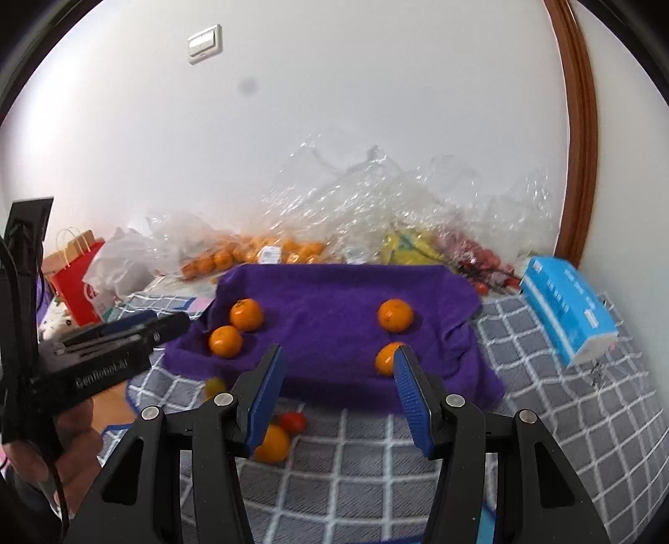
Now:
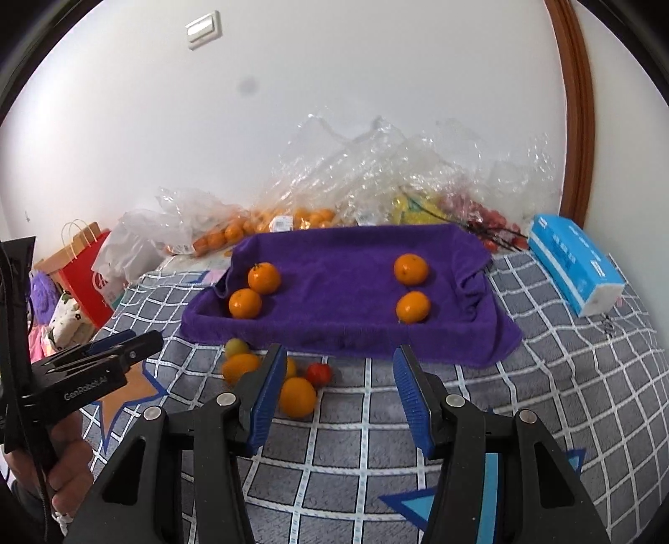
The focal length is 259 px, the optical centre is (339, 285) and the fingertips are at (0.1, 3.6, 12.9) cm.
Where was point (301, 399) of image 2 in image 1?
[274, 445]
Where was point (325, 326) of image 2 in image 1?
[304, 370]
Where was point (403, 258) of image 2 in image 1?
[388, 304]
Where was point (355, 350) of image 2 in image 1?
[332, 398]
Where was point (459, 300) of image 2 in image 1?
[443, 350]
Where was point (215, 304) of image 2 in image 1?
[198, 338]
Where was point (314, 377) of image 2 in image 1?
[289, 425]
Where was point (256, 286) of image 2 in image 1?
[239, 324]
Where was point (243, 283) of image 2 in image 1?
[225, 320]
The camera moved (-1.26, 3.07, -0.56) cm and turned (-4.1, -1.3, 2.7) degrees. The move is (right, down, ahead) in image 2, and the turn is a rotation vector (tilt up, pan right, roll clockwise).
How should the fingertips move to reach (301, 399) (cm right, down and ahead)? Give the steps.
Match in image 1: (274, 445)
Lens distortion: too large to triangulate
Estimated depth ~ 19.2 cm
Right of the camera ~ -3.1 cm
Down from the camera ~ 9.2 cm
From the fingertips = (right, down, depth) - fingertips = (-3.1, 9.2, 19.2) - (0.1, 3.6, 12.9) = (-3.2, 5.6, 6.3) cm
Between the fingers? no
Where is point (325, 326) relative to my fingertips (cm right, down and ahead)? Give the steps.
Match in image 1: (304, 370)
Lens distortion: too large to triangulate
Estimated depth ~ 23.6 cm
Right of the camera = (x - centre x) * depth / focal length = (325 - 339) * 23.6 / 259 = -1.3 cm
Down from the camera = (y - centre y) * depth / focal length = (326 - 285) * 23.6 / 259 = 3.7 cm
From the fingertips = (right, down, depth) - fingertips = (-1.3, 3.7, 23.6) - (0.1, 3.6, 12.9) = (-1.4, 0.1, 10.7) cm
Between the fingers? no
